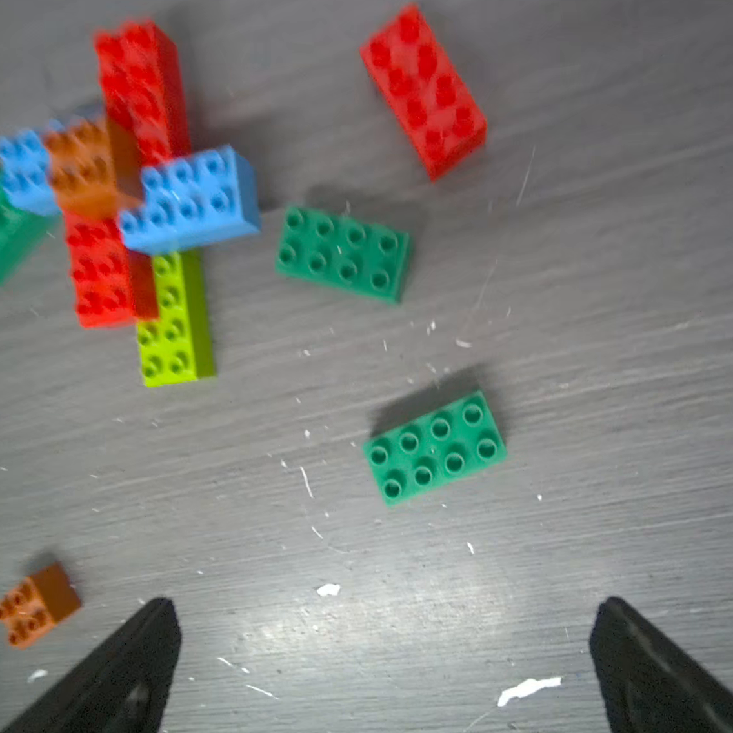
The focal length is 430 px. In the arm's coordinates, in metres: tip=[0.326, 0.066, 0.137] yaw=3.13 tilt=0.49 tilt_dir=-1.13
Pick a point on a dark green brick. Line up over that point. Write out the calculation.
Dark green brick: pixel (435, 448)
Going straight down, the gripper lands at: (450, 480)
Offset right in the picture ≈ -0.007 m
Offset up in the picture ≈ 0.014 m
Picture right, in the arm's axes = (cos(yaw), sin(yaw)) = (cos(3.13), sin(3.13)) = (-1.000, 0.012)
Picture up, in the arm's axes = (-sin(yaw), cos(yaw)) = (-0.012, -1.000)
Move = offset right * picture right + offset up * picture up = -0.007 * (-1.000, 0.012) + 0.014 * (-0.012, -1.000) = (0.007, -0.014) m
Goal = tip + move = (0.326, 0.066) + (0.007, -0.014) = (0.333, 0.052) m
Distance to move = sqrt(0.007^2 + (-0.014)^2) = 0.016 m
Lined up before the move (within 0.02 m)? 0.016 < 0.02, so yes
